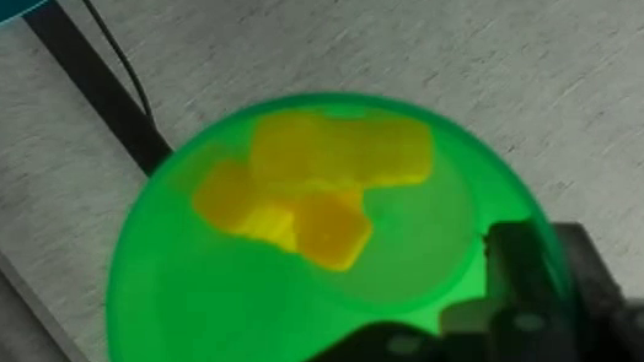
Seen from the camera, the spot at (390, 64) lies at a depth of 1107 mm.
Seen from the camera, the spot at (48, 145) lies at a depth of 1028 mm.
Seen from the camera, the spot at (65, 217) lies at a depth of 1036 mm.
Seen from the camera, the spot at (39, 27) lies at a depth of 651 mm.
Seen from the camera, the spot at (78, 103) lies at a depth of 1025 mm.
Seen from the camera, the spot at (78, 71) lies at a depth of 657 mm.
